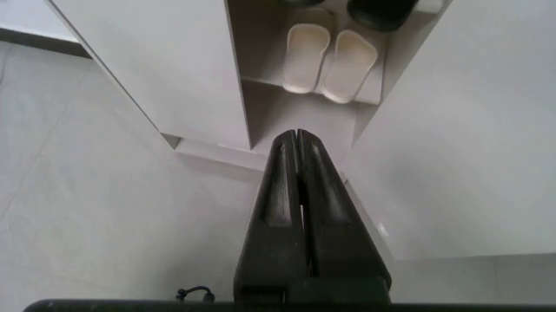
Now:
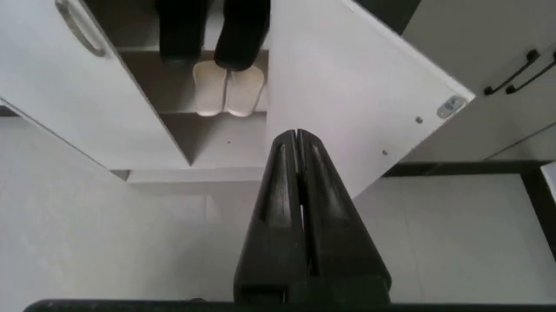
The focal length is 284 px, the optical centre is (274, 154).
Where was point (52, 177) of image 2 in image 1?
[103, 126]
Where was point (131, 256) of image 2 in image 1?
[162, 232]
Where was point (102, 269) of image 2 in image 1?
[128, 237]
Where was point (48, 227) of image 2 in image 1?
[86, 178]
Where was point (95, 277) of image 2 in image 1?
[119, 245]
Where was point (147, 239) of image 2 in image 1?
[182, 218]
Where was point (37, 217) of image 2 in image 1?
[79, 165]
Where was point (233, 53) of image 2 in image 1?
[372, 3]
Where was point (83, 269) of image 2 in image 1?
[110, 232]
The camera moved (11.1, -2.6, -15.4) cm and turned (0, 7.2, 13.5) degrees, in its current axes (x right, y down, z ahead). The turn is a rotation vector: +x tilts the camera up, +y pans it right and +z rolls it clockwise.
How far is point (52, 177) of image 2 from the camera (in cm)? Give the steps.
Same point in image 1: (103, 126)
Lens distortion: small
Corrected for the turn = (103, 126) rotated by (0, -7.2, -13.5) degrees = (48, 172)
Shift in y = 172 - 177 = -5 px, too small to triangulate
Depth ~ 106.4 cm
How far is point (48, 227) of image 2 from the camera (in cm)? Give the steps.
Same point in image 1: (86, 178)
Lens distortion: small
Corrected for the turn = (86, 178) rotated by (0, -7.2, -13.5) degrees = (42, 232)
Shift in x = 42 - 48 = -6 px, too small to triangulate
Depth ~ 99.6 cm
